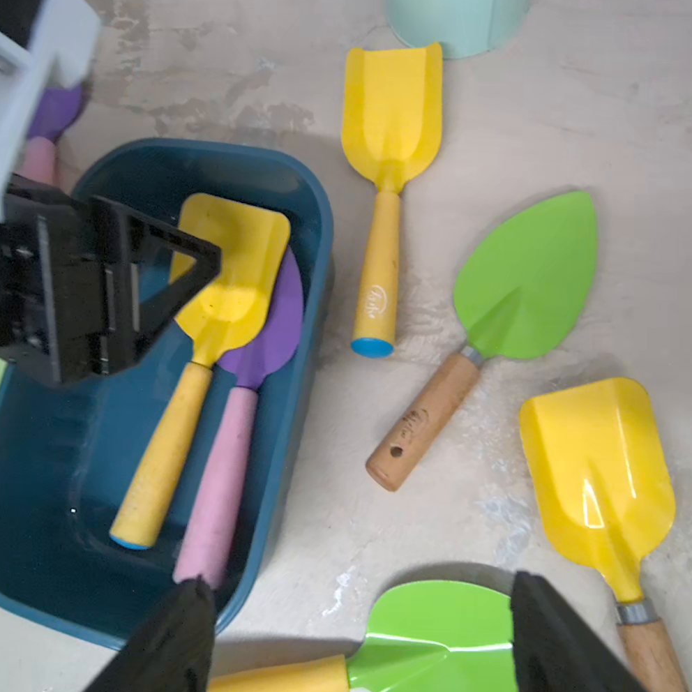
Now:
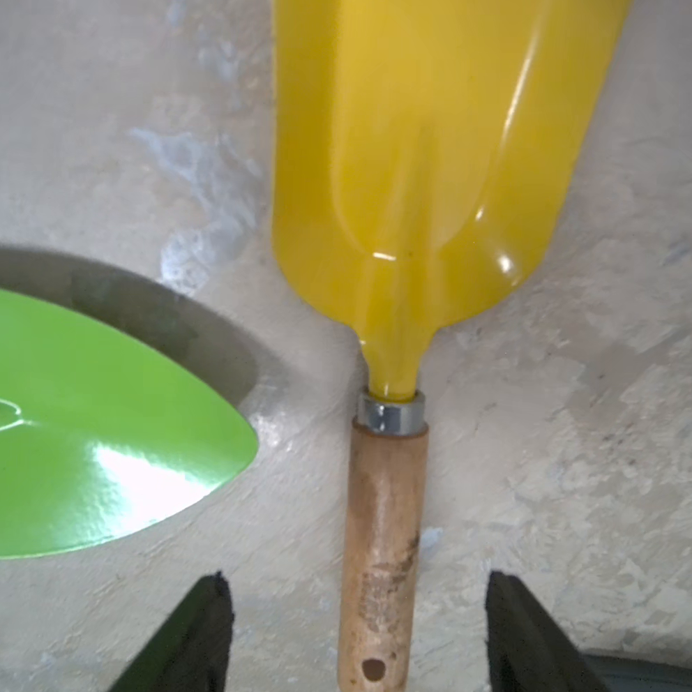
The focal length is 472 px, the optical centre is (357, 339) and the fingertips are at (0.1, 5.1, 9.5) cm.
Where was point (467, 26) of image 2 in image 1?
[591, 425]
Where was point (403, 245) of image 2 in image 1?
[604, 518]
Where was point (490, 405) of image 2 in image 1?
out of view
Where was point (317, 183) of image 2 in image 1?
[553, 502]
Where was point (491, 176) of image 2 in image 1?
[630, 475]
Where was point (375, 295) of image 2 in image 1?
[600, 547]
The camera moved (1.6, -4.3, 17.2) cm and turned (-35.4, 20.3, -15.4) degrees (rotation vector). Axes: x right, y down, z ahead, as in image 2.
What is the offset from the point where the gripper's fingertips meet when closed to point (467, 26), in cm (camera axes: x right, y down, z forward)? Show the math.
In image 1: (591, 425)
Lens distortion: small, but non-square pixels can throw off triangulation
Depth ≈ 10.2 cm
Right of the camera ≈ 2.4 cm
Down from the camera ≈ -6.3 cm
Offset = (right, down, depth) - fingertips = (2.4, -6.3, 10.2) - (0.1, 5.1, 9.5) = (2.3, -11.4, 0.7) cm
Would closing now pinch that exact spot? no
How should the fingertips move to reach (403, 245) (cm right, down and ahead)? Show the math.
In image 1: (604, 518)
Lens distortion: small
With the camera's turn undone = (604, 518) rotated by (35.4, -20.3, 15.4) degrees = (398, 244)
Shift in x = 398 - 403 = -5 px, too small to triangulate
Depth ≈ 11.7 cm
Right of the camera = (x - centre x) * depth / focal length = (403 - 357) * 11.7 / 472 = 1.1 cm
Down from the camera = (y - centre y) * depth / focal length = (245 - 339) * 11.7 / 472 = -2.3 cm
Offset = (right, down, depth) - fingertips = (1.1, -2.3, 11.7) - (0.1, 5.1, 9.5) = (1.0, -7.4, 2.2) cm
Would closing now pinch that exact spot? no
